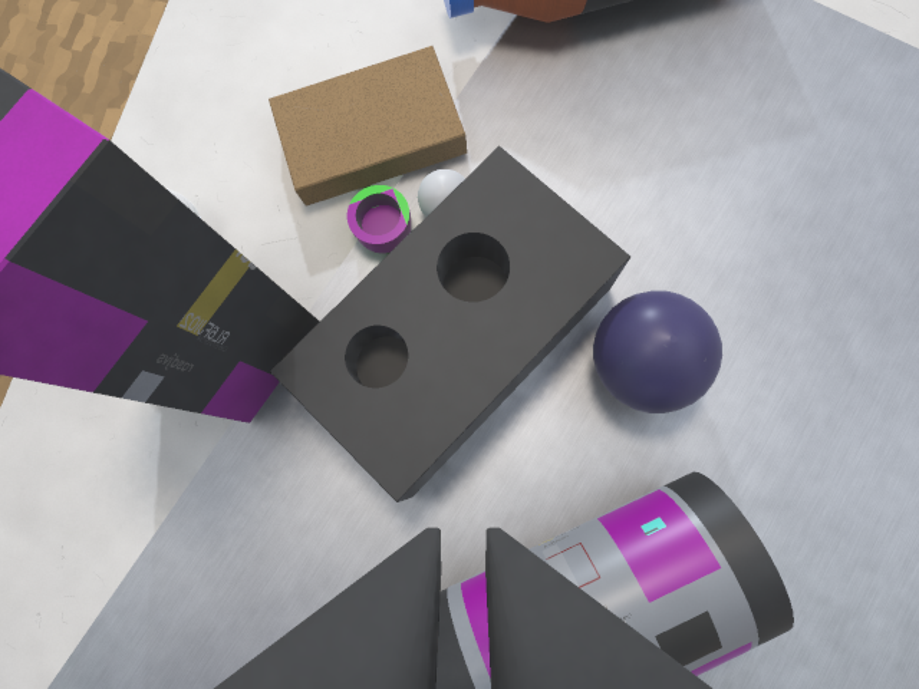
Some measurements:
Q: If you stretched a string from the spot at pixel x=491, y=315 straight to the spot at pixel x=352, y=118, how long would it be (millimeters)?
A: 141
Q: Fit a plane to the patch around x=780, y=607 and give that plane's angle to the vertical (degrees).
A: 59
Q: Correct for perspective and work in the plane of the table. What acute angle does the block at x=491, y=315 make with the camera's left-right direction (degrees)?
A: 46
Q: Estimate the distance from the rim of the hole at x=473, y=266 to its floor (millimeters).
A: 32
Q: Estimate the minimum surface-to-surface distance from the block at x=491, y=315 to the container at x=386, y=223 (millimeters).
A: 16
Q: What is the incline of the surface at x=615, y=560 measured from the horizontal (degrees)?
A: 38
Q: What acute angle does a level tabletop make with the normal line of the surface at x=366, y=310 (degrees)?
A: 90
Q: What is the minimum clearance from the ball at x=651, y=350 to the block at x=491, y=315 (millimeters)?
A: 9
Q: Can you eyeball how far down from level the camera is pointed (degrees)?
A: 78
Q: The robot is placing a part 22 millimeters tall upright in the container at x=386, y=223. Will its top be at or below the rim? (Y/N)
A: N.
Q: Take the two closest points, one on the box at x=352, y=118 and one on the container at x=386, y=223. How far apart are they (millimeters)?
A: 9
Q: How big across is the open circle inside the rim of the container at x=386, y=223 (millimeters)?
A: 24
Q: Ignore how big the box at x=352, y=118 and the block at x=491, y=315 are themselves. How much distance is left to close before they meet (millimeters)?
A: 29
